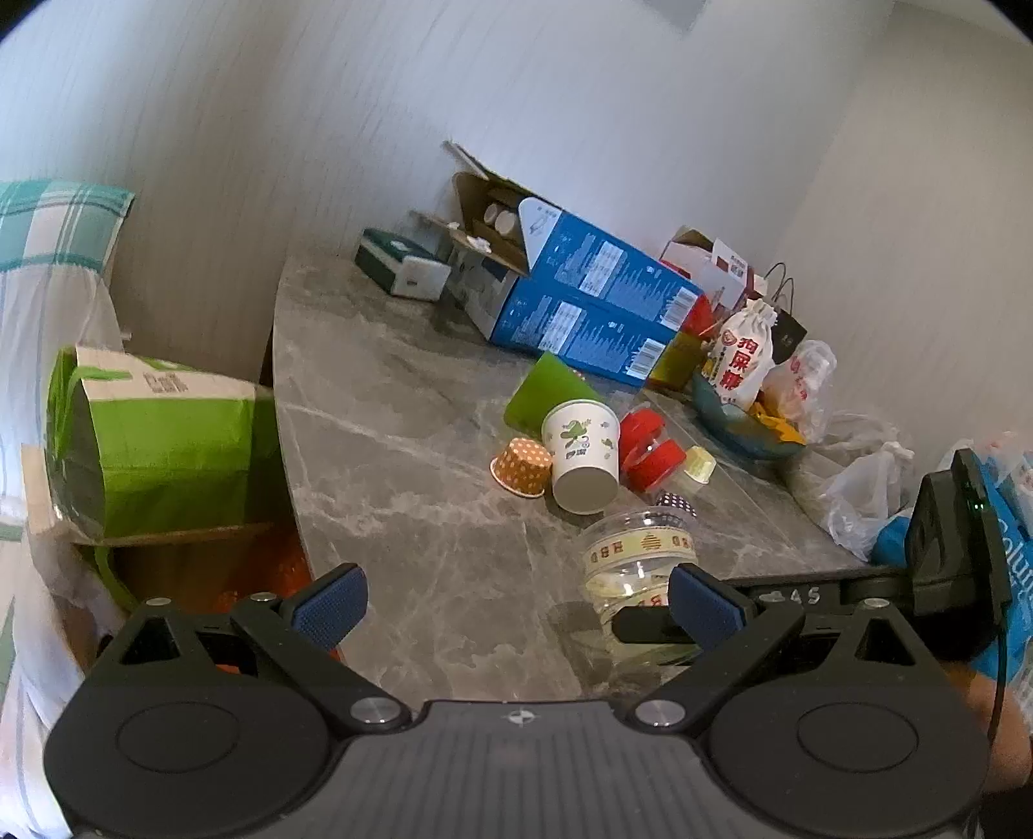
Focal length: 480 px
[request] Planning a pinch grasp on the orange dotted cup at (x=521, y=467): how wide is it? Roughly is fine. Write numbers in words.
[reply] Forty-two millimetres
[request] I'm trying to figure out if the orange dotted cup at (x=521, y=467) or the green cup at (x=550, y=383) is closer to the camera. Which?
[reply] The orange dotted cup
